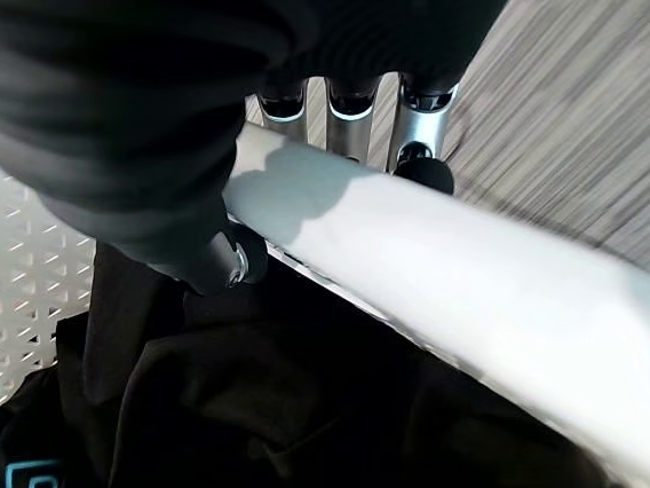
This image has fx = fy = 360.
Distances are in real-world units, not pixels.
Q1. What is the Euclidean distance between the spot at 639,330 and the spot at 619,341?
A1. approx. 0.4 centimeters

Q2. Find the distance between the spot at 97,229 and the camera.
A2. approx. 6.6 centimeters

Q3. Given 29 centimeters, is the spot at 552,165 nearer the camera than that? Answer yes or no.
A3. no

